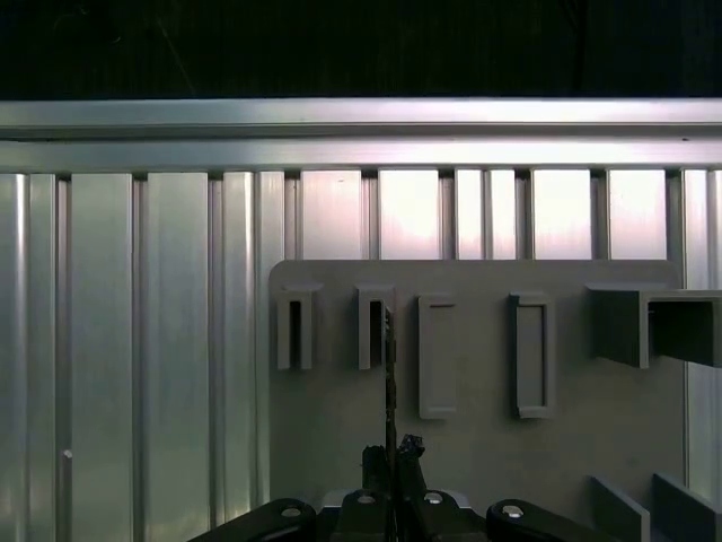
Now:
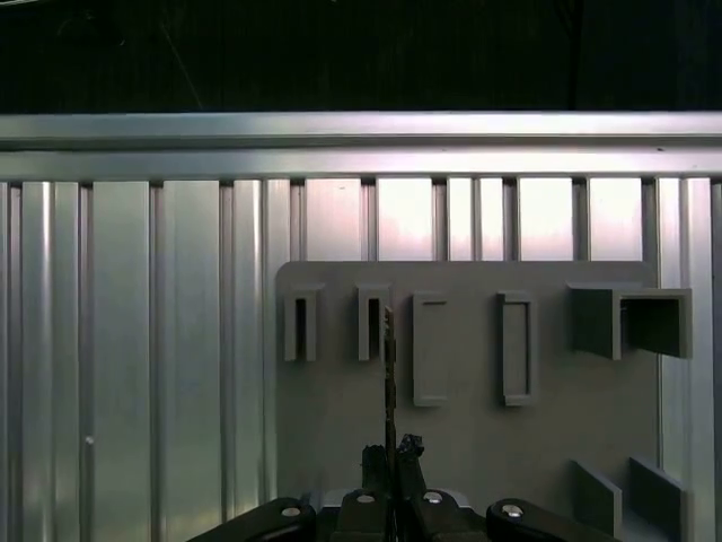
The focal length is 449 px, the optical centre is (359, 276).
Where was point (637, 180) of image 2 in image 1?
[661, 172]
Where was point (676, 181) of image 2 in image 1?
[703, 173]
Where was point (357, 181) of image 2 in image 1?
[357, 173]
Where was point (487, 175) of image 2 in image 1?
[499, 167]
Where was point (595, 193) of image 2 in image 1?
[615, 187]
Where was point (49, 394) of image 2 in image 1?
[22, 404]
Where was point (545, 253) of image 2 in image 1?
[561, 251]
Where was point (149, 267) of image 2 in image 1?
[132, 265]
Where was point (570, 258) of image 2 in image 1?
[588, 256]
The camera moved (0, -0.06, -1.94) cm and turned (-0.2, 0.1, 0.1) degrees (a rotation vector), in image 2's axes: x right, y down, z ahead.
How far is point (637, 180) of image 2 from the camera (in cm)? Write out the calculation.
Match in image 1: (661, 172)
Lens distortion: small
Without the rotation = (661, 172) rotated by (0.2, -0.1, -0.1) degrees = (660, 170)
Shift in x = 660 - 637 = 23 px
Pixels from centre = 660 - 359 = 301 px
Depth = (focal length · move right - pixels from centre · move ahead) / shift = (449 · 0 - 301 · (-1.94)) / 23 = (0 - (-583.94)) / 23 = 583.94 / 23 = 25.4 cm
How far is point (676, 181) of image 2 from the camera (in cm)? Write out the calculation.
Match in image 1: (703, 173)
Lens distortion: small
Without the rotation = (703, 173) rotated by (0.2, -0.1, -0.1) degrees = (702, 171)
Shift in x = 702 - 676 = 26 px
Pixels from centre = 702 - 359 = 343 px
Depth = (focal length · move right - pixels from centre · move ahead) / shift = (449 · 0 - 343 · (-1.94)) / 26 = (0 - (-665.42)) / 26 = 665.42 / 26 = 25.6 cm
